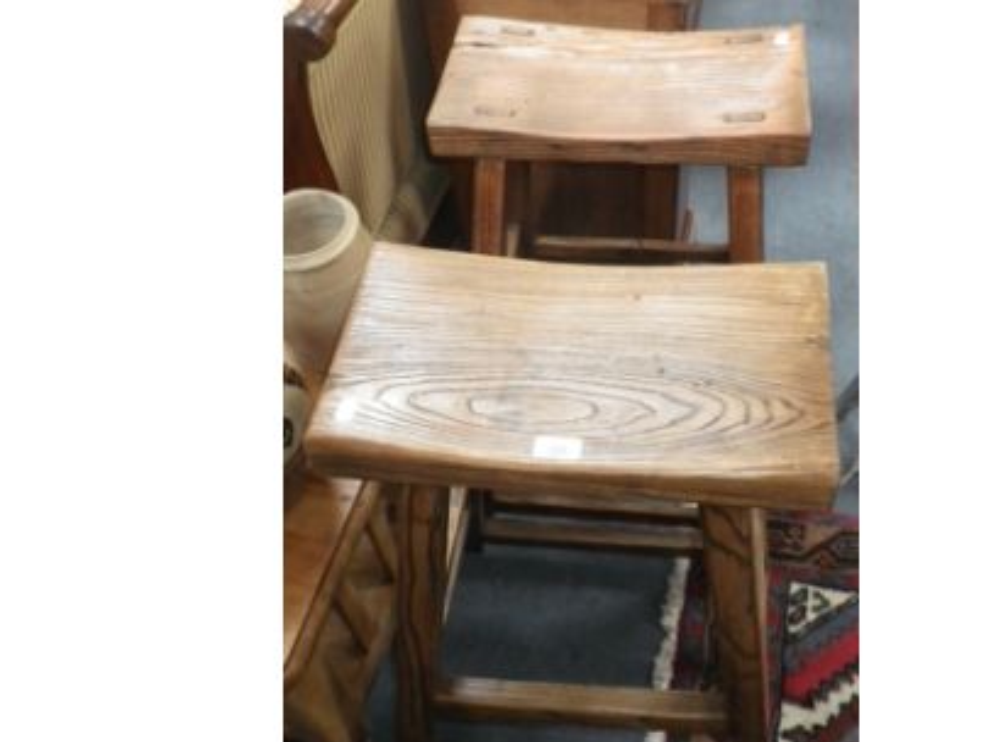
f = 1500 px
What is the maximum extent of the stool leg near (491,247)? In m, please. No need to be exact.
0.4
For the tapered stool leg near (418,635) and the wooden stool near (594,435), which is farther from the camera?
tapered stool leg
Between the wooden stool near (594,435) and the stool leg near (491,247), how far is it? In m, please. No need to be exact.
0.4
